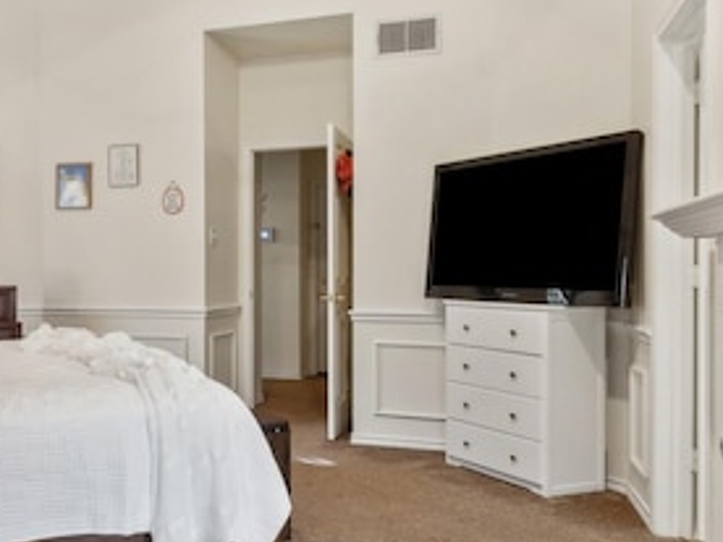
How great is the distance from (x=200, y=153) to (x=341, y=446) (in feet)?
6.64

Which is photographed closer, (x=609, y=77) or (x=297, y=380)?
(x=609, y=77)

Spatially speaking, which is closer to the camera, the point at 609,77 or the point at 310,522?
the point at 310,522

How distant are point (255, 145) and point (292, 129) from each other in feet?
0.96

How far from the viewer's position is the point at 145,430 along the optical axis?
6.81ft

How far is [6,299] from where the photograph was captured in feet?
15.0

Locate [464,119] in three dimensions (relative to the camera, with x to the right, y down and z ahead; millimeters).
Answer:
(545, -876, 4764)

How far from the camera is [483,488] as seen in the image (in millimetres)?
4052

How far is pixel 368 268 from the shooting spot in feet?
16.1

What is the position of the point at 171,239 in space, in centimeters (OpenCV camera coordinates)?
(-125, -21, 506)

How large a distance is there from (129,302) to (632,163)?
9.93 ft

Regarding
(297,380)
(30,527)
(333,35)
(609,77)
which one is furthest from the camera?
(297,380)

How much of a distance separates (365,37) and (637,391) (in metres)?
2.45

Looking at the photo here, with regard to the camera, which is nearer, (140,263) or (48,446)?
(48,446)

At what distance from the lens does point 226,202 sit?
219 inches

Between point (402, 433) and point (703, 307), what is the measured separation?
2.13 metres

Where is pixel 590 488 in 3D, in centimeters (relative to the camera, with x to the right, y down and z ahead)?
(100, 100, 409)

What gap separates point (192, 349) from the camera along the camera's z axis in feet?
16.6

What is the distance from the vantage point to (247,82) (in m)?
5.78

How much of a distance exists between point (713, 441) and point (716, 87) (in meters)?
1.04

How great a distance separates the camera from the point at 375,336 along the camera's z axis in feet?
16.1

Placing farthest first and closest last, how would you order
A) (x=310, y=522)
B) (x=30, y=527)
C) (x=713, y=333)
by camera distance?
(x=310, y=522)
(x=713, y=333)
(x=30, y=527)

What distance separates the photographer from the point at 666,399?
352 cm
